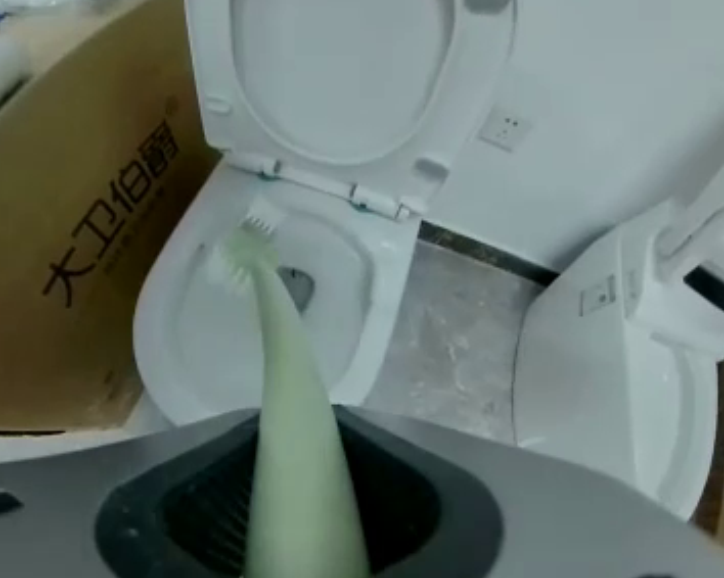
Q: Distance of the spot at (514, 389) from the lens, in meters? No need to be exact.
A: About 0.88 meters
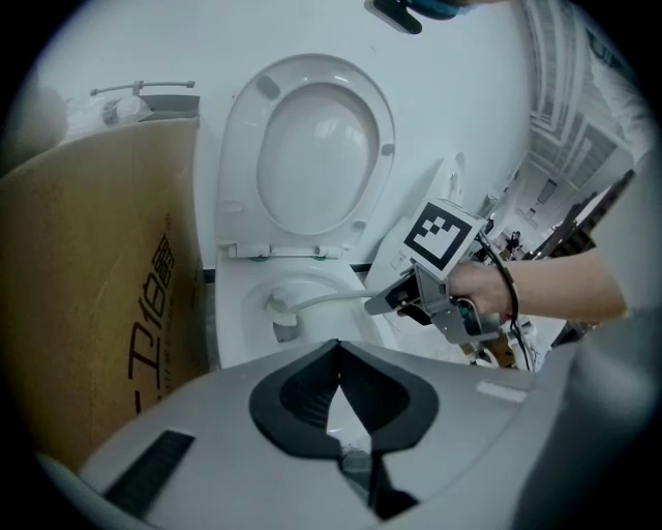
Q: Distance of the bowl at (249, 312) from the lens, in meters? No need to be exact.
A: About 0.34 meters
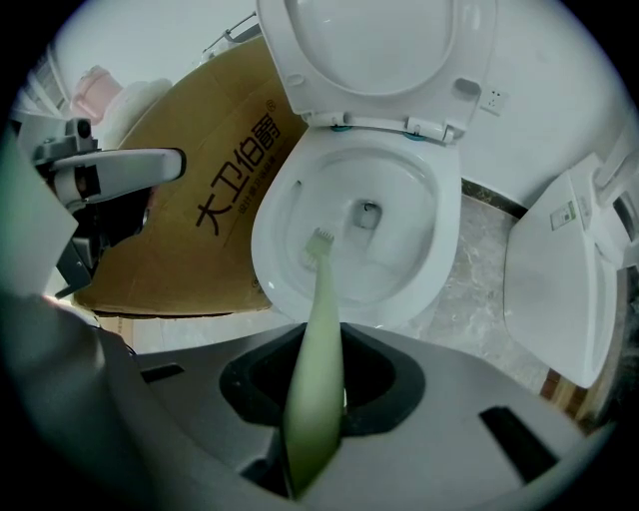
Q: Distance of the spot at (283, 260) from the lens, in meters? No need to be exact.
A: About 0.28 meters
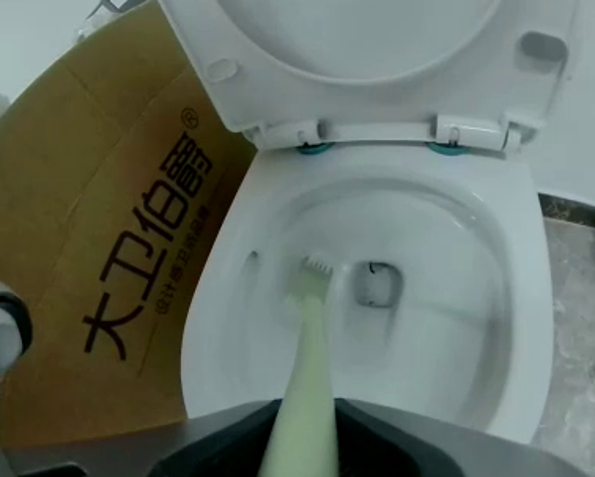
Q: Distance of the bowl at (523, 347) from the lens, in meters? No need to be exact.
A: About 0.13 meters
